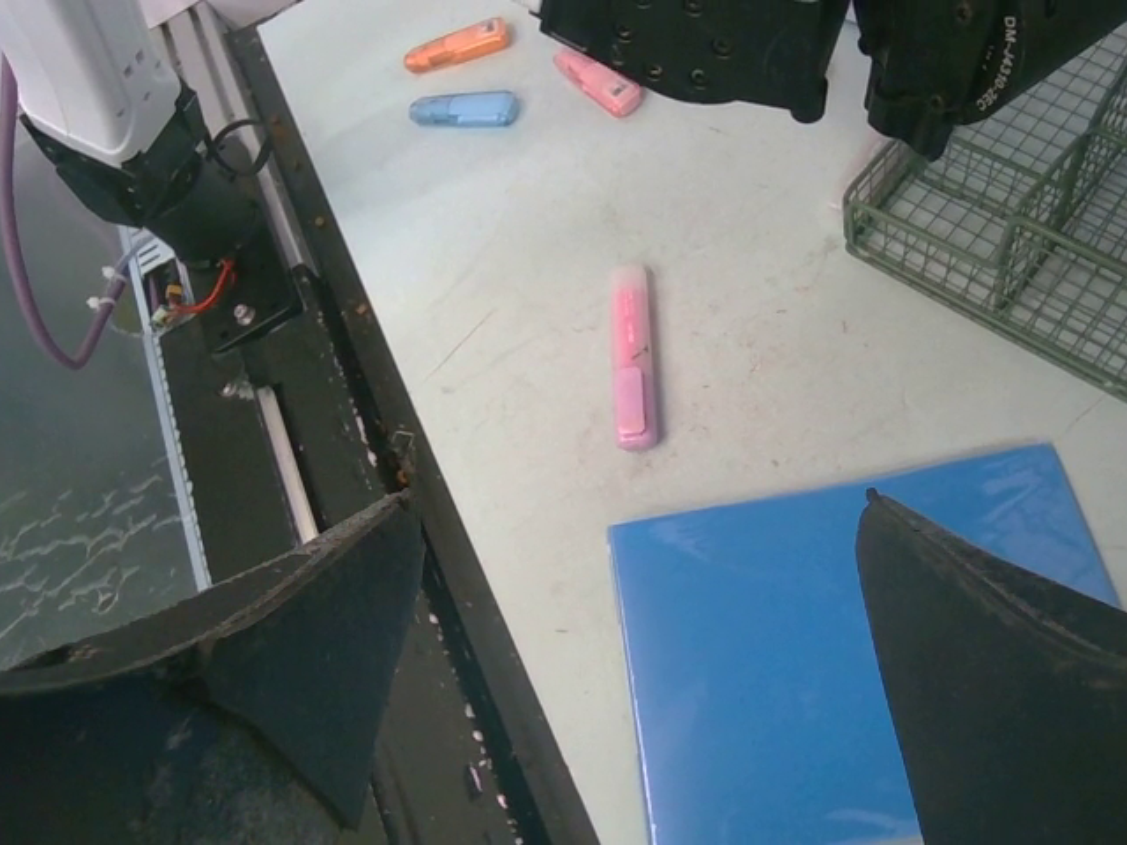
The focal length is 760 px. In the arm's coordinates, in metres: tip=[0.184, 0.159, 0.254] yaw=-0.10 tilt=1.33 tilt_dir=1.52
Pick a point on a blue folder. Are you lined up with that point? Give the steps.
Blue folder: at (761, 705)
Going straight down, the gripper lands at: (748, 664)
Gap right in the image ≈ 0.005 m
Gap up in the image ≈ -0.018 m
Image right, in the arm's axes = (cos(yaw), sin(yaw)) = (cos(-0.10), sin(-0.10)) = (0.995, -0.100)
Image up, in the arm's axes = (-sin(yaw), cos(yaw)) = (0.100, 0.995)
Move = gap right · image right + gap up · image up = 0.005 · (0.995, -0.100) + (-0.018) · (0.100, 0.995) = (0.003, -0.018) m
Goal = tip + move = (0.184, 0.159) + (0.003, -0.018) = (0.187, 0.141) m
Length of the move = √(0.003² + (-0.018)²) = 0.018 m
Lined up (within 0.02 m)? 0.018 < 0.02, so yes
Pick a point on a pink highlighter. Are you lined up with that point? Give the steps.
Pink highlighter: at (636, 423)
Going straight down, the gripper lands at: (748, 664)
Gap right in the image ≈ -0.053 m
Gap up in the image ≈ 0.128 m
Image right, in the arm's axes = (cos(yaw), sin(yaw)) = (cos(-0.10), sin(-0.10)) = (0.995, -0.100)
Image up, in the arm's axes = (-sin(yaw), cos(yaw)) = (0.100, 0.995)
Move = gap right · image right + gap up · image up = -0.053 · (0.995, -0.100) + 0.128 · (0.100, 0.995) = (-0.040, 0.133) m
Goal = tip + move = (0.184, 0.159) + (-0.040, 0.133) = (0.144, 0.292) m
Length of the move = √((-0.040)² + 0.133²) = 0.139 m
Lined up (within 0.02 m)? 0.139 ≥ 0.02, so no
